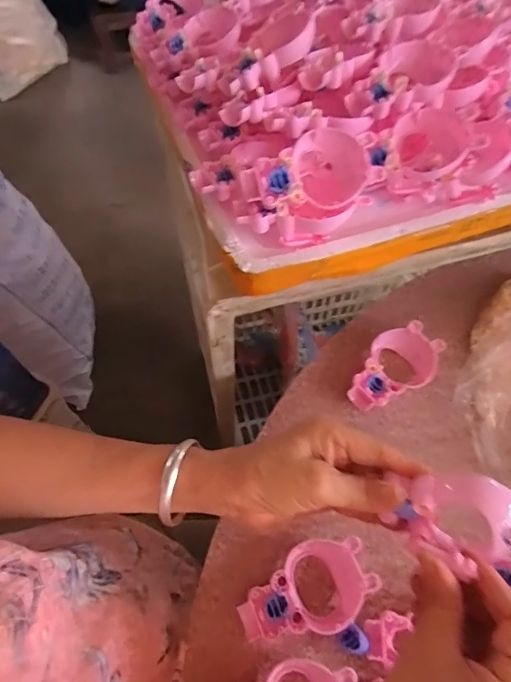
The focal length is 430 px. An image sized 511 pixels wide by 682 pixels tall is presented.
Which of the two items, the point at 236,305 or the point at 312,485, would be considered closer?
the point at 312,485

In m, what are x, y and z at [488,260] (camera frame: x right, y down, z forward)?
(0.269, -0.093, 0.503)

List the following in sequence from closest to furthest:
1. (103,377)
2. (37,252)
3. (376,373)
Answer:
(376,373) < (37,252) < (103,377)

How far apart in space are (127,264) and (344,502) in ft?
4.641

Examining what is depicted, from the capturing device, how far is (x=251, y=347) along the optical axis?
1283 mm

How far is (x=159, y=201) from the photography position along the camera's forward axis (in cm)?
156.1

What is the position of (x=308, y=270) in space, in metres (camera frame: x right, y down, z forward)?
(0.042, -0.056, 0.344)

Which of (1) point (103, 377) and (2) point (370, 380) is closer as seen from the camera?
(2) point (370, 380)

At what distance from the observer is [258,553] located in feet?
1.171

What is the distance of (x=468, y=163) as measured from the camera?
0.390 metres

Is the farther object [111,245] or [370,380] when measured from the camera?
[111,245]

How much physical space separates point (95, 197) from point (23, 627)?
1629 mm

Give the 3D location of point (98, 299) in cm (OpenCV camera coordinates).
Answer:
(-53.6, -14.3, 148.5)

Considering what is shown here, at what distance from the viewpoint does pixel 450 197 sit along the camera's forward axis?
1.244 ft

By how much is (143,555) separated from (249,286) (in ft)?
0.922

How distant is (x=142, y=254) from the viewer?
153.8 centimetres

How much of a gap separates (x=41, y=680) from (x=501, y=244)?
468 mm

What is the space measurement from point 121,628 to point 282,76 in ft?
1.491

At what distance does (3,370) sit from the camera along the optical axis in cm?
64.6

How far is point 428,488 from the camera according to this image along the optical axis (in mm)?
271

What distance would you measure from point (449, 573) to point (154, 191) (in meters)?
1.559

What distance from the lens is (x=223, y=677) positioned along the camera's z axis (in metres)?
0.318

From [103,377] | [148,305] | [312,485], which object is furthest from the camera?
[148,305]
